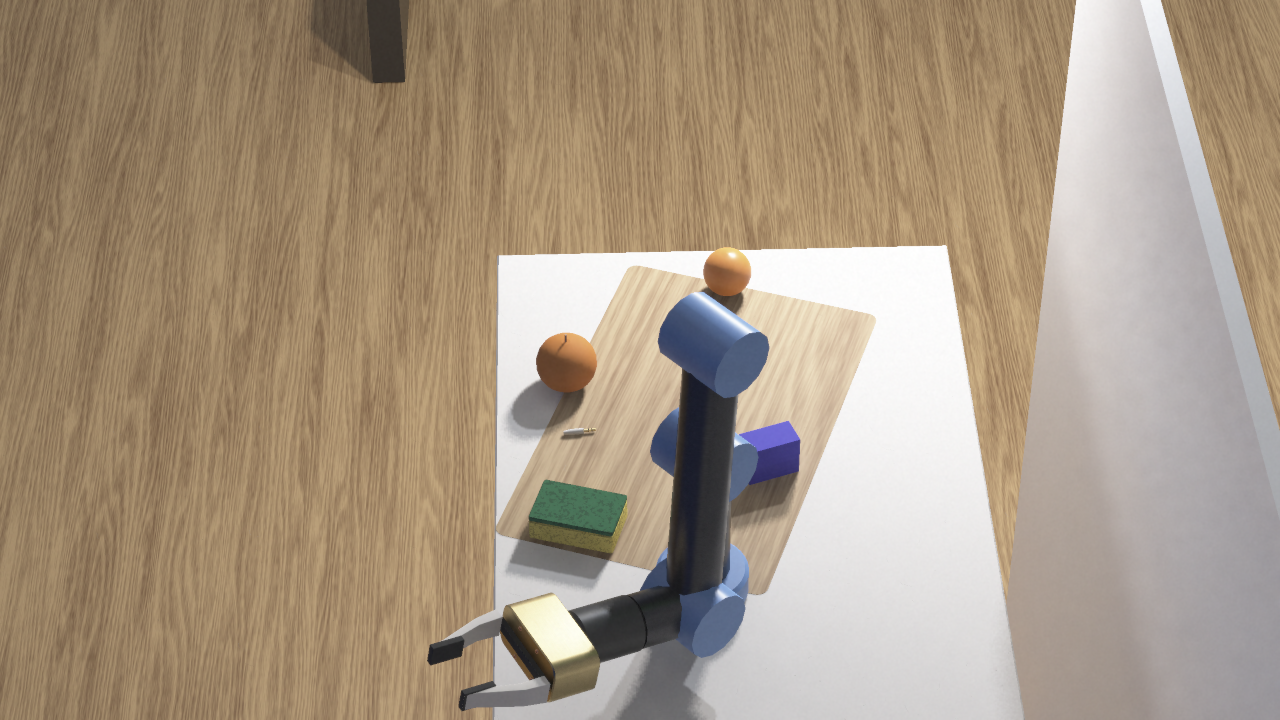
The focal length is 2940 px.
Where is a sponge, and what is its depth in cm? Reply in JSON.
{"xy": [578, 516], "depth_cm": 312.7}
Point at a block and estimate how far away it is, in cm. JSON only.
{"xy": [774, 451], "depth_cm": 318.8}
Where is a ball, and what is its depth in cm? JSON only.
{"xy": [727, 271], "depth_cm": 340.2}
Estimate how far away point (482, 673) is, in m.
4.17
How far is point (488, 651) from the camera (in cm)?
419.9
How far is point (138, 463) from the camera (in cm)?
448.7
